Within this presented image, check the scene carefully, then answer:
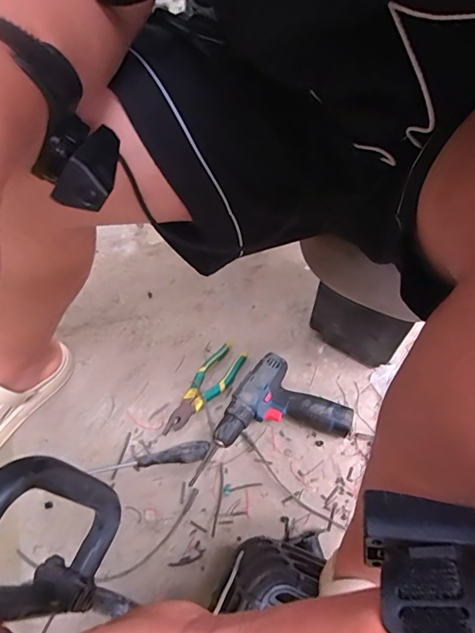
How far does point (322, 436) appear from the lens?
0.760 metres

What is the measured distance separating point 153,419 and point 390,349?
42.2 cm

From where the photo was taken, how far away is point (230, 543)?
67.6cm

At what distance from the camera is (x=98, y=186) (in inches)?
10.62

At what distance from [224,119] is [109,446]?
56.0 cm

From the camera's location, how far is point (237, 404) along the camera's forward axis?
2.411ft

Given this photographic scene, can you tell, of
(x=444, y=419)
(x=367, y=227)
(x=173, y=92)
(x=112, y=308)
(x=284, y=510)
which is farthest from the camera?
(x=112, y=308)

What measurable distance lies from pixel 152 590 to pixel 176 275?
0.551 m

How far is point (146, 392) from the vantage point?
79.6cm

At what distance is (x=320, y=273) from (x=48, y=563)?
1.426ft

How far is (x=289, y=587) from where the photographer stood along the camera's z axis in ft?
1.528

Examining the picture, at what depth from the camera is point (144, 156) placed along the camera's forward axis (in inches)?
15.07

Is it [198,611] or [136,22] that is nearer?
[198,611]

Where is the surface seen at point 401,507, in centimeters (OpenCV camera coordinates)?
(8.1, 9.5, 22.0)

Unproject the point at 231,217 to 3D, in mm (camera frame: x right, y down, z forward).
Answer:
(-6, -100, 441)

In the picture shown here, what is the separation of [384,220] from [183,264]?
0.594 meters

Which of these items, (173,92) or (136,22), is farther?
(173,92)

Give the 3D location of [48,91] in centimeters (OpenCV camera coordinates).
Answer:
(-10.5, -12.5, 24.6)

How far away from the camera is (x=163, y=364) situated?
2.714 feet

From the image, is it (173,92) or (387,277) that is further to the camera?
(387,277)

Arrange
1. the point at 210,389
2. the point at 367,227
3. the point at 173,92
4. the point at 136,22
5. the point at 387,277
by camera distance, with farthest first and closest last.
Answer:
the point at 210,389 → the point at 387,277 → the point at 367,227 → the point at 173,92 → the point at 136,22

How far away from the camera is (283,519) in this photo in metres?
0.694

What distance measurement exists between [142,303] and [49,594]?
63.0 centimetres
